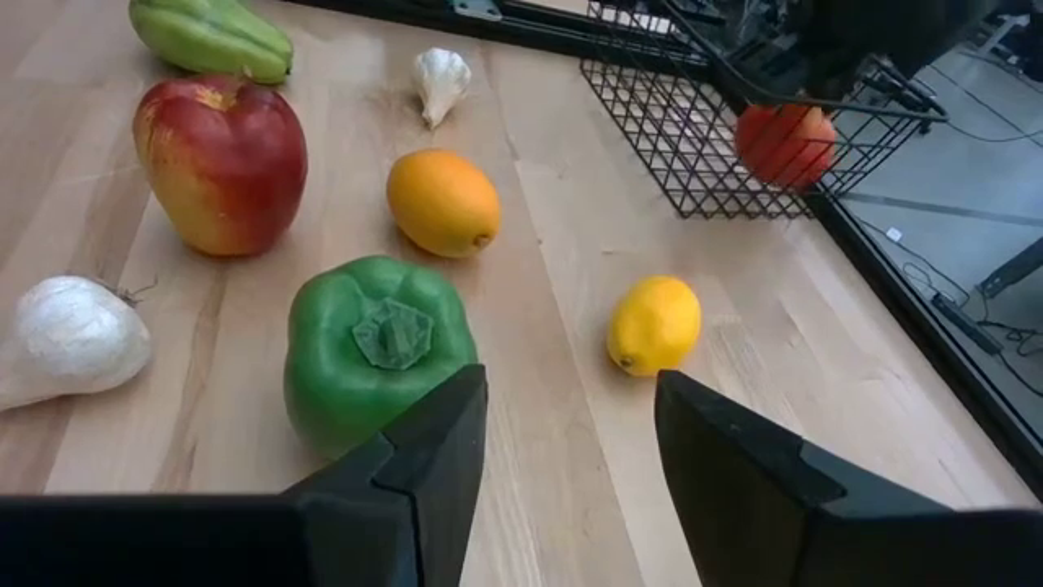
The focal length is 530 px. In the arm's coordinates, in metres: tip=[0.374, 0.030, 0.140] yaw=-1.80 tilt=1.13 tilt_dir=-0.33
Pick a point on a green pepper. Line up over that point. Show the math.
Green pepper: pixel (378, 346)
Where the gripper would land: below the picture
Offset right in the picture ≈ -0.049 m
Offset up in the picture ≈ 0.057 m
Picture right, in the arm's axes = (cos(yaw), sin(yaw)) = (cos(-1.80), sin(-1.80)) = (-0.227, -0.974)
Picture up, in the arm's axes = (-sin(yaw), cos(yaw)) = (0.974, -0.227)
Move = offset right × picture right + offset up × picture up = -0.049 × (-0.227, -0.974) + 0.057 × (0.974, -0.227) = (0.067, 0.035) m
Goal = tip + move = (0.374, 0.030) + (0.067, 0.035) = (0.441, 0.065) m
Length of the move = √(0.067² + 0.035²) = 0.076 m
Lined up already (within 0.02 m)? 0.076 ≥ 0.02, so no
